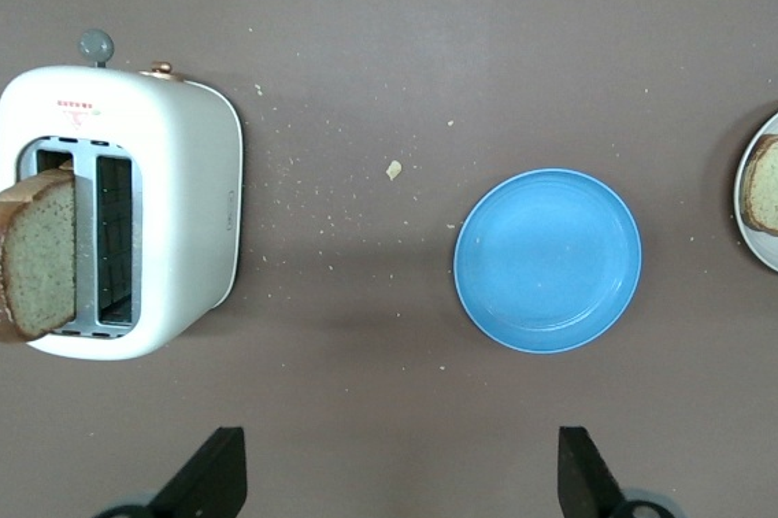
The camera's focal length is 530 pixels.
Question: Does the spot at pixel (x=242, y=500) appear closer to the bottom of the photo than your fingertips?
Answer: Yes.

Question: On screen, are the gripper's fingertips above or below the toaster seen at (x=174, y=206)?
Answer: Below.

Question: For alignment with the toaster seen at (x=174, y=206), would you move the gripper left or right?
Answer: Left!

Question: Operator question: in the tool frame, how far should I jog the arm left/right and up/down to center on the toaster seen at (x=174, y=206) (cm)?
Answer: Left by 18.8 centimetres and up by 6.5 centimetres.

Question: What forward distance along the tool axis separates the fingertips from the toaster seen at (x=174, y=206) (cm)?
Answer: Roughly 24.0 centimetres.

